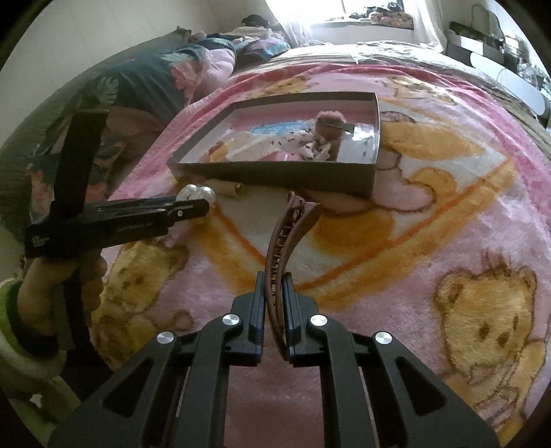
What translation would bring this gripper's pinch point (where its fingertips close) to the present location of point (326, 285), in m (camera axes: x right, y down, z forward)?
(0.040, 0.008, 0.023)

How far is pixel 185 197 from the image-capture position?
0.218 metres

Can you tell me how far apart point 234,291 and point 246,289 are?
0.011 meters

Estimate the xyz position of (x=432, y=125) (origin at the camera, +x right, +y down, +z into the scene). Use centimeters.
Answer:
(26.5, -16.8, 24.8)

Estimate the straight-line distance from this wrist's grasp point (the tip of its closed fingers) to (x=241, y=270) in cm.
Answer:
5.7

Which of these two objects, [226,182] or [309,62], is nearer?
[226,182]

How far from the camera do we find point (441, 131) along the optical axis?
9.15 inches

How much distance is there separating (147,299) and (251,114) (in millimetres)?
398

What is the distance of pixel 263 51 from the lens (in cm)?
95.8

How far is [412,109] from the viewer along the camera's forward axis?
28.9 centimetres

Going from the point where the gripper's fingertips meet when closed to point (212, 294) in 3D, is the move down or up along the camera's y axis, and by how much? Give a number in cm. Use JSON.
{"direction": "down", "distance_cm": 2.2}

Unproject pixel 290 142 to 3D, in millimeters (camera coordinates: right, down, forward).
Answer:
(20, -100, 238)

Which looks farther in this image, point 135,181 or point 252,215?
point 135,181

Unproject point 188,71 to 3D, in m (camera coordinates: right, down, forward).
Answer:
(-0.264, -0.486, 0.491)

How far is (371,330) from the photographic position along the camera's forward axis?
121mm

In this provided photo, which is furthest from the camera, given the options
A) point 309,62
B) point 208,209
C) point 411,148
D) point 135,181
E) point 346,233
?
point 309,62

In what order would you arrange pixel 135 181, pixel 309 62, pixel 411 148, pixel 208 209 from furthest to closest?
pixel 309 62, pixel 135 181, pixel 411 148, pixel 208 209

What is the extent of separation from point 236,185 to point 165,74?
0.524 metres

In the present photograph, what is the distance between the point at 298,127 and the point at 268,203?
6.54 inches

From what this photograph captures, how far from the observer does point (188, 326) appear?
154 millimetres

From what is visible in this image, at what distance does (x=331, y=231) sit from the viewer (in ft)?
0.605

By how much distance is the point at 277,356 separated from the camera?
12.7 cm

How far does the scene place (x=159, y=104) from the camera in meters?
0.460

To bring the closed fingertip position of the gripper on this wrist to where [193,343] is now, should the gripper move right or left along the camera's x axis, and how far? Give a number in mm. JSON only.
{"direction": "left", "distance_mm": 30}

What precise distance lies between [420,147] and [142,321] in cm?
39.7

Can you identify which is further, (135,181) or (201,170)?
(135,181)

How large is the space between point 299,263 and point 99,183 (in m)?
0.569
